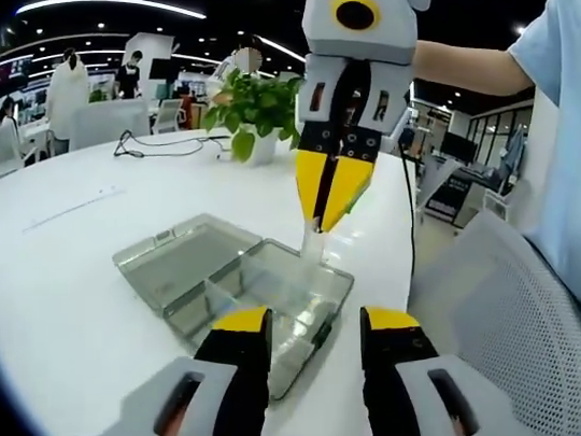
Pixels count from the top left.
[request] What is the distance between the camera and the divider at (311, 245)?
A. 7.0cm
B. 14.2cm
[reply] B
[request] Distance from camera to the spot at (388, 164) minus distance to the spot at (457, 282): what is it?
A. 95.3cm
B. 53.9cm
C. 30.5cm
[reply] A
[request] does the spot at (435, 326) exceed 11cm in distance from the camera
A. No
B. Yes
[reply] B
